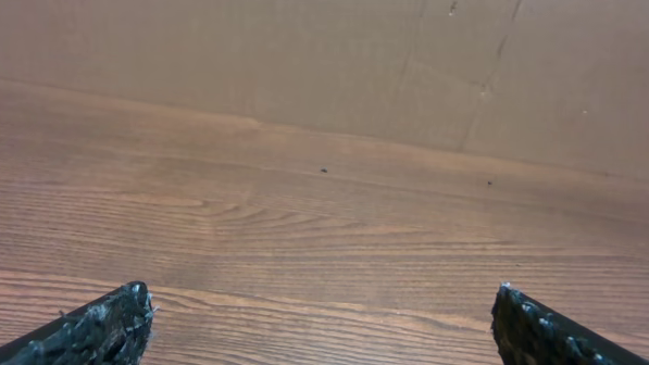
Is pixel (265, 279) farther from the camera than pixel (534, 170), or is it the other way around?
Pixel (534, 170)
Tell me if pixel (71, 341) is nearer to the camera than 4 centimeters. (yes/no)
No
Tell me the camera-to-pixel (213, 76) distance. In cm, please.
57.9 centimeters
